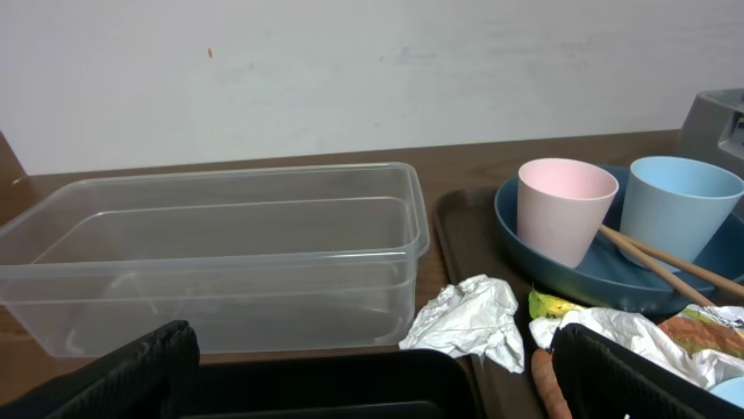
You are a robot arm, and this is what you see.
If this image were projected onto a see-through screen, is the carrot on the left or right for viewers behind the screen?
Left.
To make more packing room between the gripper and the white tissue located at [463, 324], which direction should the white tissue be pushed, as seen from the camera, left or right?
Right.
